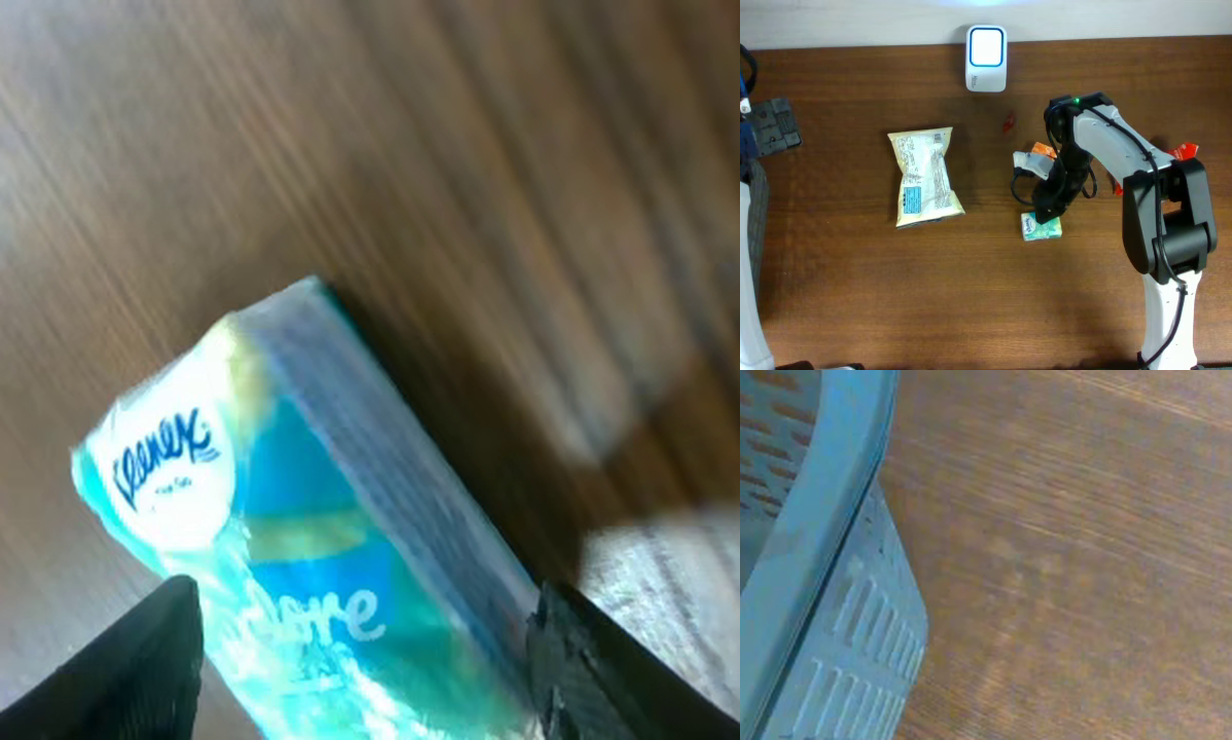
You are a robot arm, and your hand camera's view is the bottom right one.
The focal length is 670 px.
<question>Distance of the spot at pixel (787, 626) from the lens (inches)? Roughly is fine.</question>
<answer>6 inches</answer>
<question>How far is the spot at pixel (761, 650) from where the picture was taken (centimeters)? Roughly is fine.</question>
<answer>14 centimeters</answer>
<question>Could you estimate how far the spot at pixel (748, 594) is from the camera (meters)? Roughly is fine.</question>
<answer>0.14 meters</answer>
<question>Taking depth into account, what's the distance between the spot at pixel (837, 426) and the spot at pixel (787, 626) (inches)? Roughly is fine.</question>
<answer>2 inches</answer>
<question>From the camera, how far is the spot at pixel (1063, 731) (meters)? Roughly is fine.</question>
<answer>0.40 meters</answer>
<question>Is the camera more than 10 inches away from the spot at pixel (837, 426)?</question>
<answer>no</answer>
